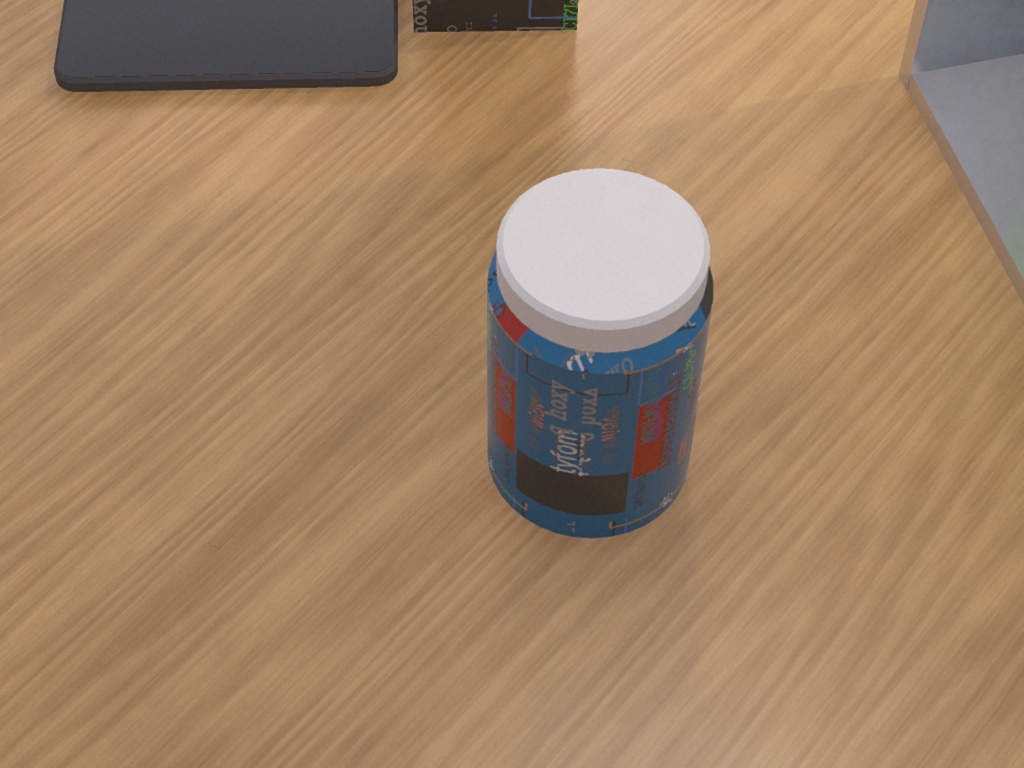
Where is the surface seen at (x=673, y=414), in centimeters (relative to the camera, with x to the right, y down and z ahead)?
(5.3, 1.0, 61.9)

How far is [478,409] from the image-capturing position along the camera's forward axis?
701mm

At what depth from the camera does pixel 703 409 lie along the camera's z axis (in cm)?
70.2

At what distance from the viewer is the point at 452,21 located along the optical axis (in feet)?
2.679

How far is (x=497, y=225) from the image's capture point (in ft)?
2.479

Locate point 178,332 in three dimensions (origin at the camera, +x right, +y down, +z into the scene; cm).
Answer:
(-12.7, -2.0, 72.1)

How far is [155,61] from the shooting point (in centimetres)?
79.8

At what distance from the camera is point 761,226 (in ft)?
2.482

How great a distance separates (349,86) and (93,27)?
0.114m

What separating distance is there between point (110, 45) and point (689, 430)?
1.055 feet

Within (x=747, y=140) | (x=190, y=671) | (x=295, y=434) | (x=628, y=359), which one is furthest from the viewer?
(x=747, y=140)

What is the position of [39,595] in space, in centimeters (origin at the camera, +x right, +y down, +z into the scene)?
(-16.2, 7.2, 65.2)

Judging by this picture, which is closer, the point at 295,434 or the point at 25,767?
the point at 25,767

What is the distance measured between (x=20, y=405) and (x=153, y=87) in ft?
0.544

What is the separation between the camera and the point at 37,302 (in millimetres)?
730

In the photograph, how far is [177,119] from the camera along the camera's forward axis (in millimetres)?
789

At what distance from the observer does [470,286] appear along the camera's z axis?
2.416ft

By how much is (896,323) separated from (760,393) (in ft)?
0.211

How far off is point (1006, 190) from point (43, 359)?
0.381 metres

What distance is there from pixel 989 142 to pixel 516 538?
267 millimetres

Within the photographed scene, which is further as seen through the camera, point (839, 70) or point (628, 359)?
point (839, 70)

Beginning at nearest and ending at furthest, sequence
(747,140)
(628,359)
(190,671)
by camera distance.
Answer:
(628,359) < (190,671) < (747,140)
